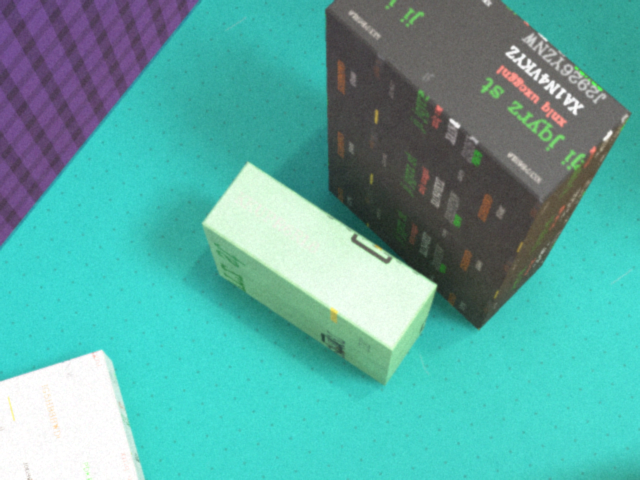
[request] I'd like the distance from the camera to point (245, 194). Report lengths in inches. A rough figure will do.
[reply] Roughly 18 inches.
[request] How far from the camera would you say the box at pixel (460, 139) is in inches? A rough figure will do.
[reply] It's 15 inches away.
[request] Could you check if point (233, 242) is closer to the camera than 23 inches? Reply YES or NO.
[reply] YES
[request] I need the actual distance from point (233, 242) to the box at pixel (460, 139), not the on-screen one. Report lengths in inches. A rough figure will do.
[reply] It comes to 5 inches.
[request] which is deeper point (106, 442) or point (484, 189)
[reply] Point (106, 442) is deeper.
